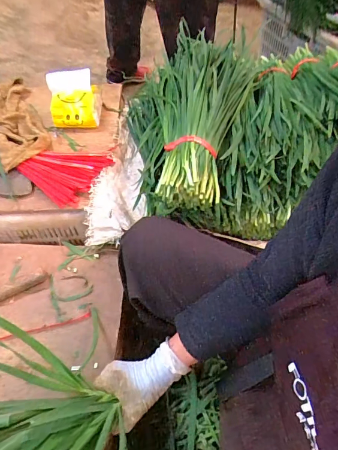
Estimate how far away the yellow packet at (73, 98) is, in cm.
81.3
